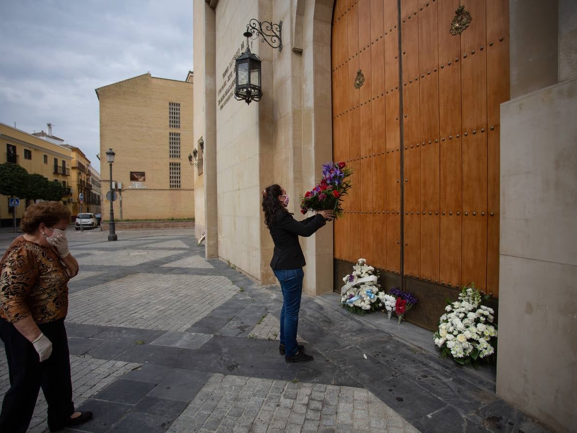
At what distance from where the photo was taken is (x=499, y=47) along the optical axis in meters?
3.02

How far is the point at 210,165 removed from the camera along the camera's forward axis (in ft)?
34.7

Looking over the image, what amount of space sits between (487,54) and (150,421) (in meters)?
4.49

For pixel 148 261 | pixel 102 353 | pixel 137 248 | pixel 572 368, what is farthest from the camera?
pixel 137 248

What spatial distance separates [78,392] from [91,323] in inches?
80.6

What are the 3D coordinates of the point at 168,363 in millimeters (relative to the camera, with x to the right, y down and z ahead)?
(-1278, 1562, 3295)

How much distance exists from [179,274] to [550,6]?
815 centimetres

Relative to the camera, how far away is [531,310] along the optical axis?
87.6 inches

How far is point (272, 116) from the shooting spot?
22.1ft

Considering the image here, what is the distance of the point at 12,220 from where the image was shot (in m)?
34.1

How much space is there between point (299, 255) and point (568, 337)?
214 centimetres

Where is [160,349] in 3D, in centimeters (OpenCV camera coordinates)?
(-151, 157, 367)

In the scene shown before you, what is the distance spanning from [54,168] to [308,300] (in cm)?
5223

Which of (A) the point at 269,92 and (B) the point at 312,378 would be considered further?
(A) the point at 269,92

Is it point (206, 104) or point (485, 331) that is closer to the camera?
point (485, 331)

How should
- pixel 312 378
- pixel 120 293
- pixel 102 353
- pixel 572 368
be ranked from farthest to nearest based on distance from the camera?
1. pixel 120 293
2. pixel 102 353
3. pixel 312 378
4. pixel 572 368

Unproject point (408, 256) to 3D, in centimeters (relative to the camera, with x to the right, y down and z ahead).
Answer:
(158, 53, 410)

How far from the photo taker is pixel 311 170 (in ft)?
18.5

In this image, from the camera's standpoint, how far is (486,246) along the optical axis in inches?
124

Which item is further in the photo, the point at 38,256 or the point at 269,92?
the point at 269,92

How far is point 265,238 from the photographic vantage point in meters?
6.70

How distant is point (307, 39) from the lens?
5.72 metres

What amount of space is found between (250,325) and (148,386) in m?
1.70
